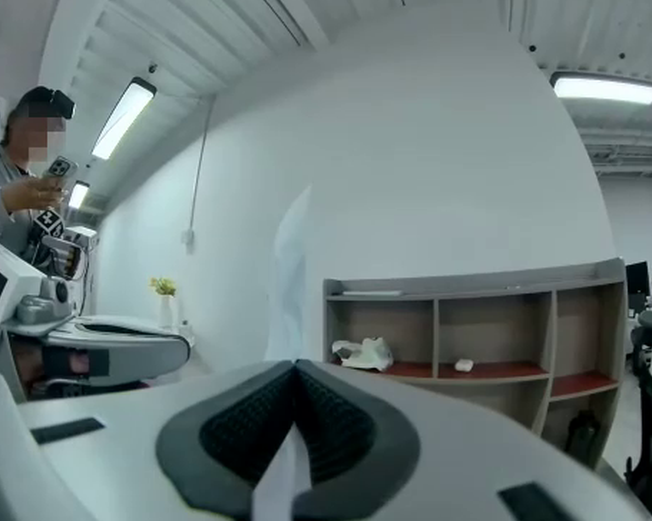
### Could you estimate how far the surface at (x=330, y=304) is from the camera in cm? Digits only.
67.3

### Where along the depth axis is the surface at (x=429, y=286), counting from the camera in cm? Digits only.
64.0

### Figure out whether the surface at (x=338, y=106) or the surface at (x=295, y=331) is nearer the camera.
surface at (x=295, y=331)

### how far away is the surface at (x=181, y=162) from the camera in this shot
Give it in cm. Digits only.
141.9

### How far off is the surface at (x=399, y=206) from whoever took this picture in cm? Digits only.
72.0

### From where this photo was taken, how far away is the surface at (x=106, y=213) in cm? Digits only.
248.9

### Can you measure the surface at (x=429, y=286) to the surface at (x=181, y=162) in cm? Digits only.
187.3

